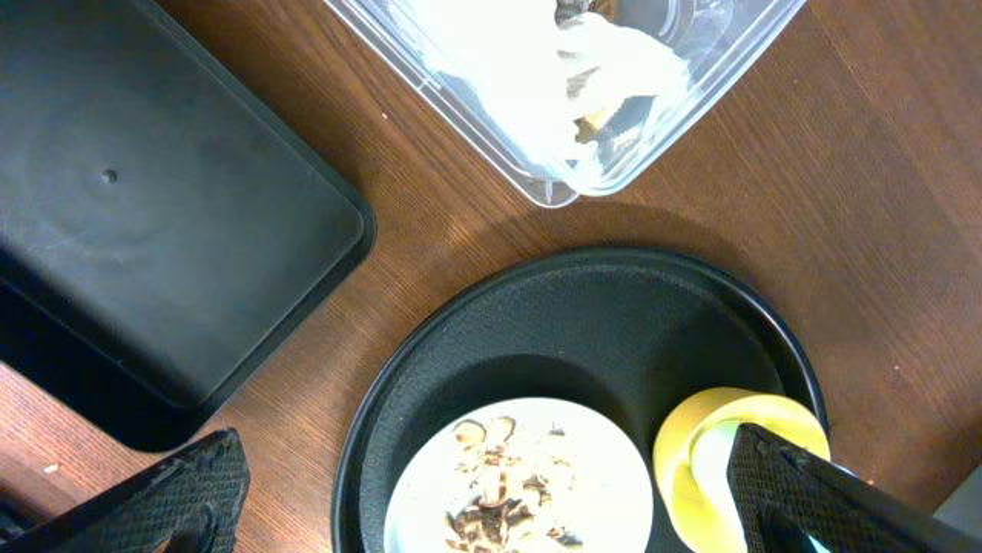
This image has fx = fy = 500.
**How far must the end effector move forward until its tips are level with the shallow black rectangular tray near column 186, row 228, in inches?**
around 8.0 inches

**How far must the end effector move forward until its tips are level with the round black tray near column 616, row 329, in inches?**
around 8.9 inches

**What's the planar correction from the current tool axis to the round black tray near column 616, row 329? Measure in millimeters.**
86 millimeters right, 113 millimeters down

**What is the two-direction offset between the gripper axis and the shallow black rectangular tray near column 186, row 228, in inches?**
7.1 inches left, 1.2 inches down

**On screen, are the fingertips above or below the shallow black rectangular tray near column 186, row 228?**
below

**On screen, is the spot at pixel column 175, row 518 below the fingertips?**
yes

